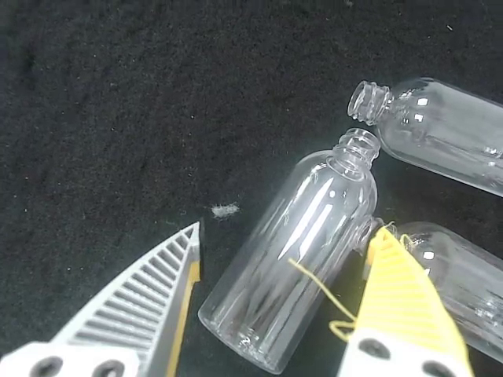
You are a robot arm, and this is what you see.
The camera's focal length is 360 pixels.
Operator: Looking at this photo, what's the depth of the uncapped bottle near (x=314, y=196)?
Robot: About 148 millimeters.
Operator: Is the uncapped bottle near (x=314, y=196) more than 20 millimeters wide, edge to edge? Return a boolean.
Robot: True
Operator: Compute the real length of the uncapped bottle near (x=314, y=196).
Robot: About 110 millimeters.
